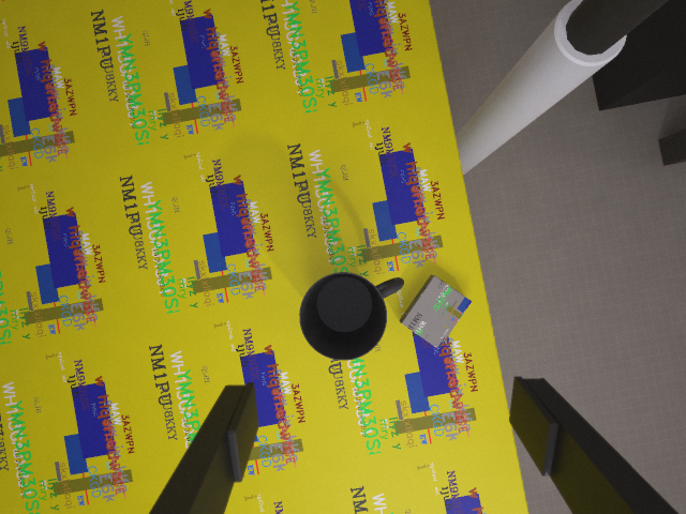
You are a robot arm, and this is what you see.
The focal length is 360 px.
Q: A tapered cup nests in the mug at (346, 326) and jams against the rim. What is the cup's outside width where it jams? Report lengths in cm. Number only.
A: 8
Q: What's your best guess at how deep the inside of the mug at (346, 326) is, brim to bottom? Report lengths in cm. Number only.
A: 11
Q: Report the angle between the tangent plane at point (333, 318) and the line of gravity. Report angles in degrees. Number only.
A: 90
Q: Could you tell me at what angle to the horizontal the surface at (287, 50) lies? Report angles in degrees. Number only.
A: 0
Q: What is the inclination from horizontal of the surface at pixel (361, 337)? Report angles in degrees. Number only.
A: 85
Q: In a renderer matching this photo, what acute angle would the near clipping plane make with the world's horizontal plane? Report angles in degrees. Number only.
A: 1
